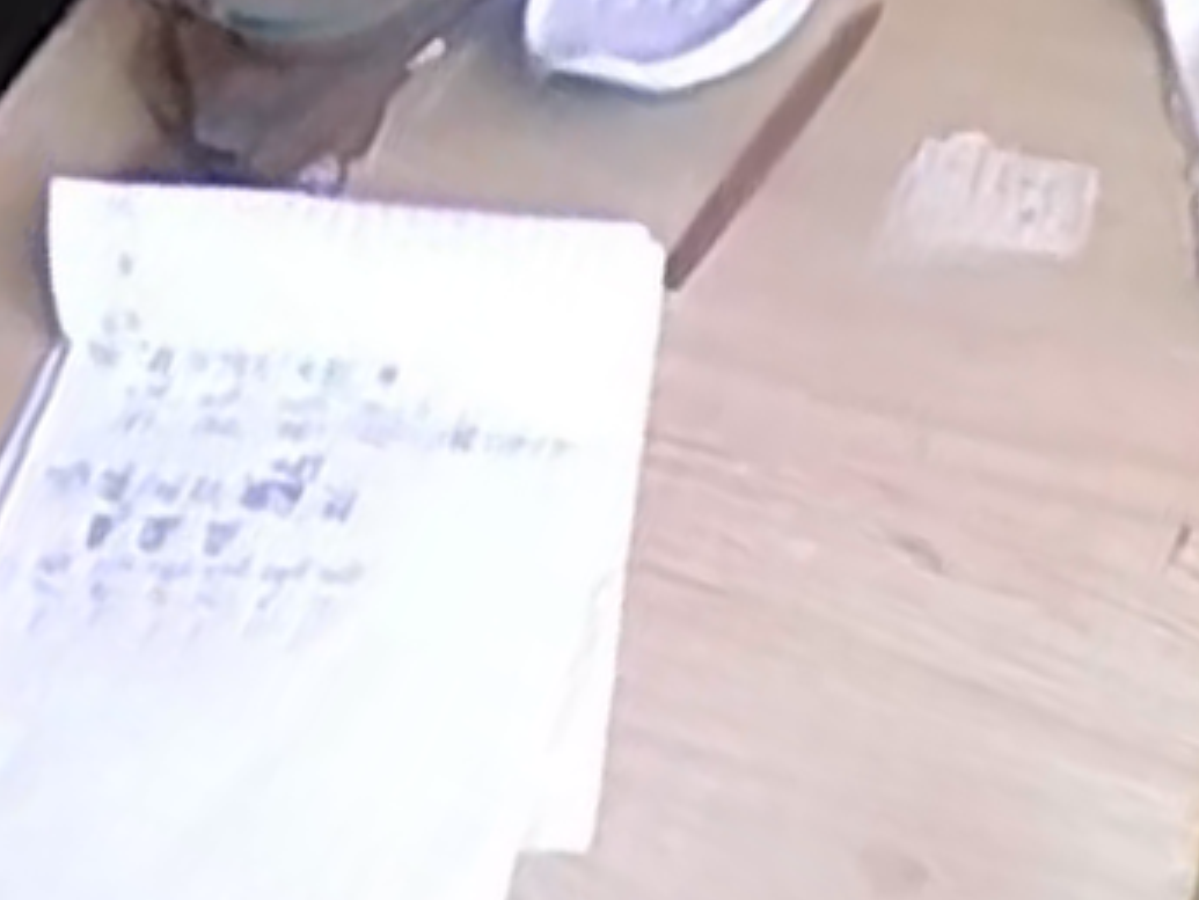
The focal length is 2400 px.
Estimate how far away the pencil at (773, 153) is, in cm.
83.3
